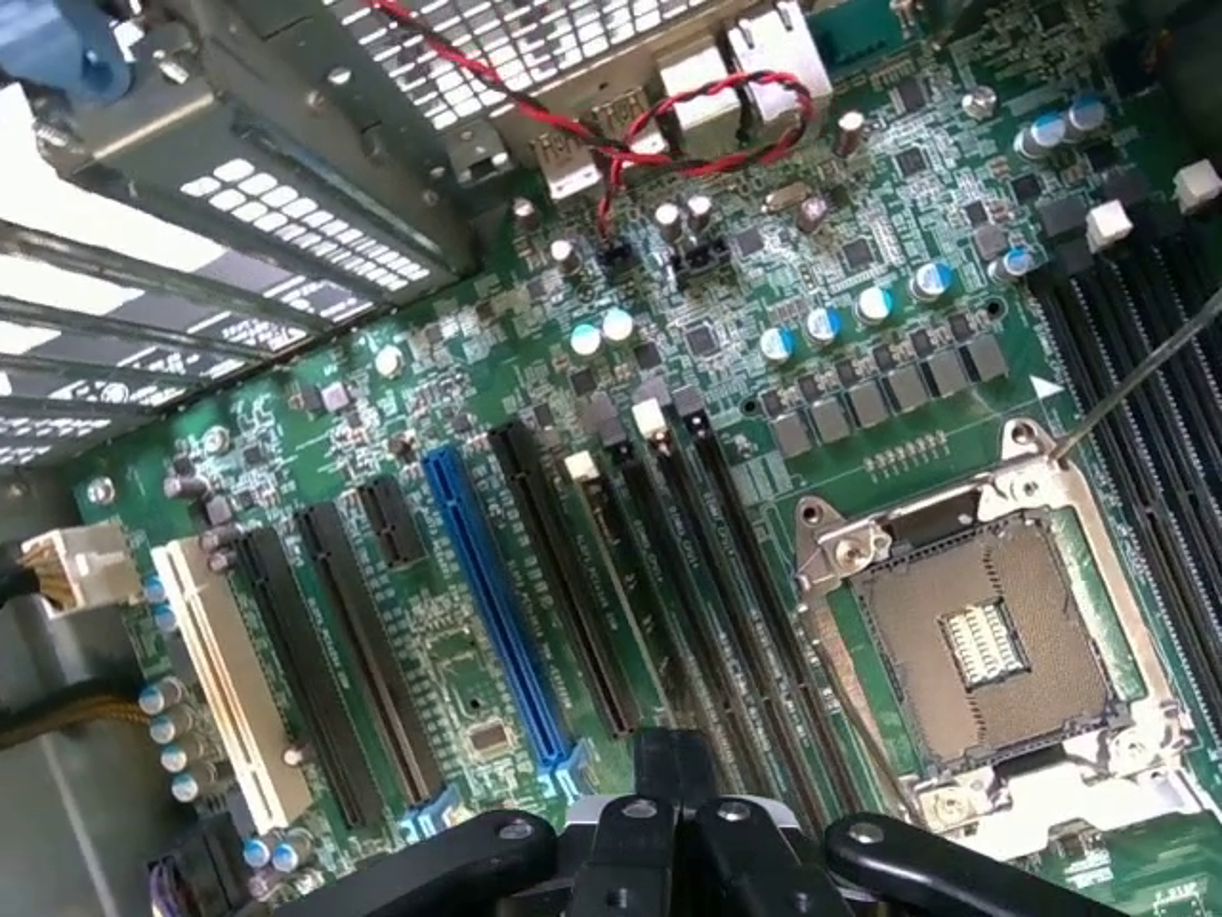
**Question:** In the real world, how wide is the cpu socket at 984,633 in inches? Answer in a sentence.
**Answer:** A grasp on the cpu socket at 984,633 requires a jaw opening of about 3.1 in.

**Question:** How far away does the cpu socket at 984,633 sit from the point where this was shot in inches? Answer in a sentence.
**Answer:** The distance from the camera to the cpu socket at 984,633 is 7.7 in.

